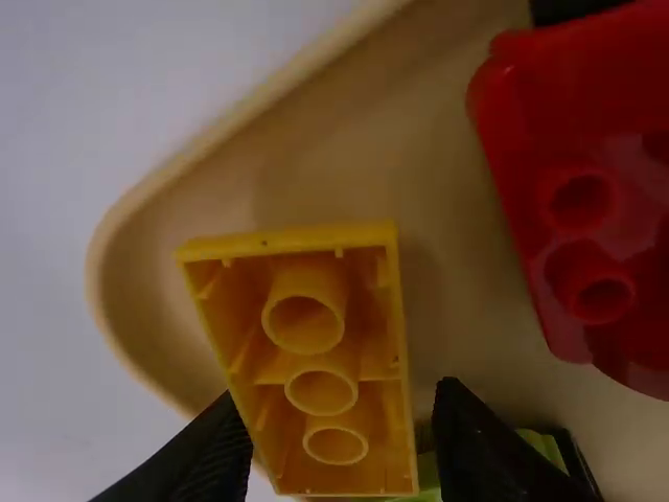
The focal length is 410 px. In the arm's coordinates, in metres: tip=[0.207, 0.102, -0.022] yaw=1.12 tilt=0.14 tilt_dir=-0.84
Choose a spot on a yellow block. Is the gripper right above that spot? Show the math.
Yellow block: at (345, 366)
Spot straight below the gripper: (345, 403)
Offset right in the picture ≈ 0.000 m
Offset up in the picture ≈ 0.028 m
Picture right, in the arm's axes = (cos(yaw), sin(yaw)) = (cos(1.12), sin(1.12)) = (0.436, 0.900)
Picture up, in the arm's axes = (-sin(yaw), cos(yaw)) = (-0.900, 0.436)
Move = offset right × picture right + offset up × picture up = 0.000 × (0.436, 0.900) + 0.028 × (-0.900, 0.436) = (-0.025, 0.012) m
New position = tip + move = (0.207, 0.102) + (-0.025, 0.012) = (0.182, 0.114) m
Distance to move = √((-0.025)² + 0.012²) = 0.028 m
Lined up (within 0.02 m)? 0.028 ≥ 0.02, so no
